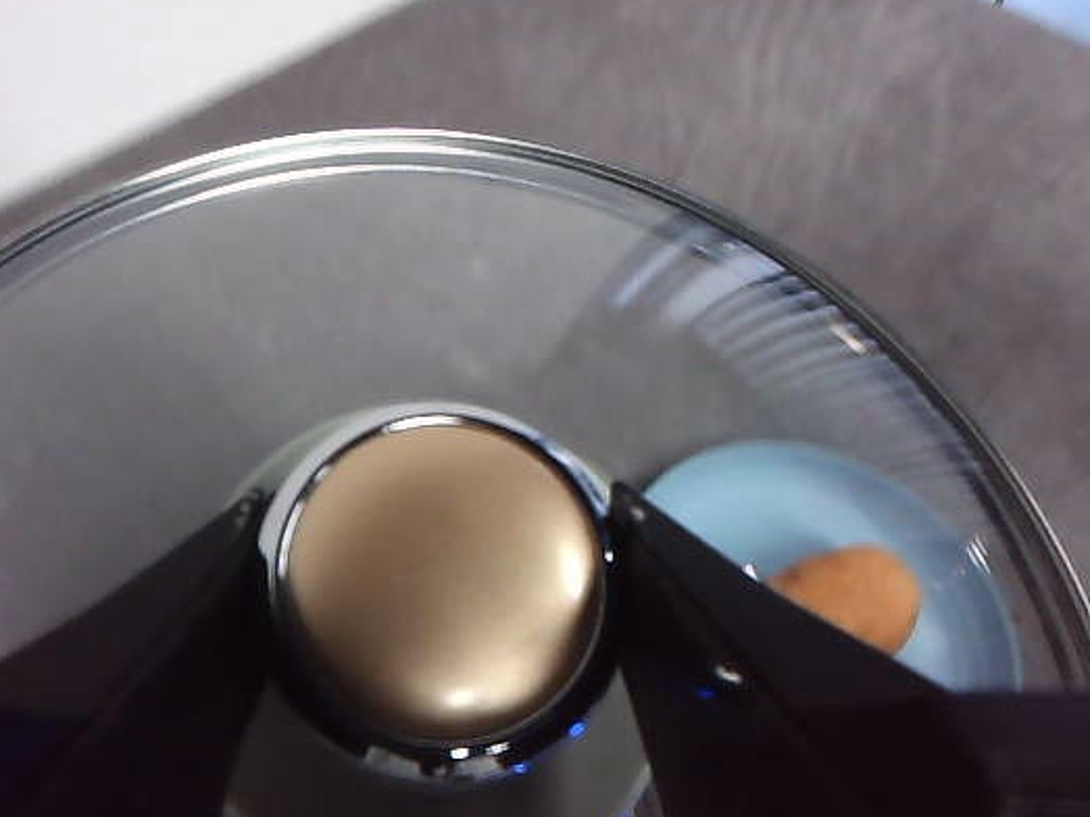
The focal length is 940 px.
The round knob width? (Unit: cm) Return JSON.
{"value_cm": 3.9}
